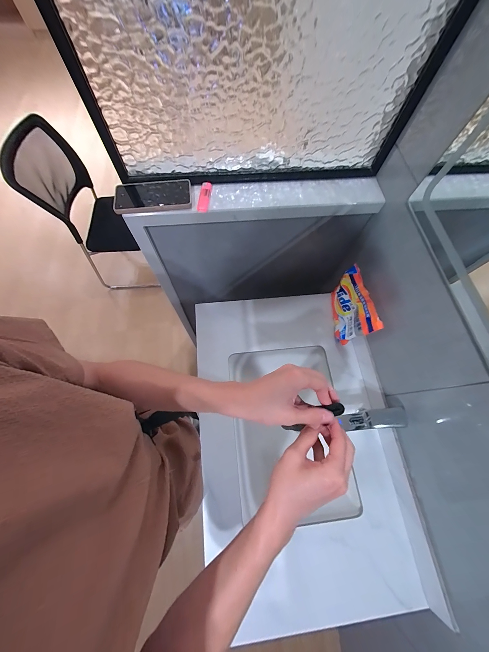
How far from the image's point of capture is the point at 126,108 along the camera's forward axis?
1.301 feet

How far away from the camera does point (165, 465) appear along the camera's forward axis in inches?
14.77

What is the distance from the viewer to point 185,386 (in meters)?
0.338

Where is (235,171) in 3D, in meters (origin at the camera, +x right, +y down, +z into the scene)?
(-0.019, -0.350, 0.523)

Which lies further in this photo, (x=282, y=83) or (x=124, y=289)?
(x=124, y=289)

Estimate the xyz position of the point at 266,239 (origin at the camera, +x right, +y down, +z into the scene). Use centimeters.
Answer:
(5.9, -23.7, 63.3)

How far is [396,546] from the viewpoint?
53.2 centimetres

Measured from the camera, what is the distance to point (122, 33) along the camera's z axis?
0.322 m

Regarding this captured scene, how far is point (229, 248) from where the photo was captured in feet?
2.123

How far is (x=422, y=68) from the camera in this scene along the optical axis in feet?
1.351

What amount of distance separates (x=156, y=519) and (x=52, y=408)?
0.692ft

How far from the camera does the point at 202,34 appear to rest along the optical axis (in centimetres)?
33.7

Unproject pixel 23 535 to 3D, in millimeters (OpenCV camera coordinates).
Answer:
(-157, 148, 164)

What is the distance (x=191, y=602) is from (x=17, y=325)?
0.421 metres

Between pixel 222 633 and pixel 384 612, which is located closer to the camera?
pixel 222 633

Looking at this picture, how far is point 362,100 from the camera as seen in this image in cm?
44.3

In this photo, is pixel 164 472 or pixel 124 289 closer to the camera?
pixel 164 472

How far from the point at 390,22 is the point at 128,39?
396 mm

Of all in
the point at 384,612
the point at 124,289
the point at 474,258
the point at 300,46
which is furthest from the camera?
the point at 124,289

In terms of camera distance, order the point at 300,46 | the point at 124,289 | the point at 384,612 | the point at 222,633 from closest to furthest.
the point at 222,633 < the point at 300,46 < the point at 384,612 < the point at 124,289

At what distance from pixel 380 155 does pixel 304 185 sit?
0.187m

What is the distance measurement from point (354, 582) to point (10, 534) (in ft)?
2.234

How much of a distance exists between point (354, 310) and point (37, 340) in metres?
0.682
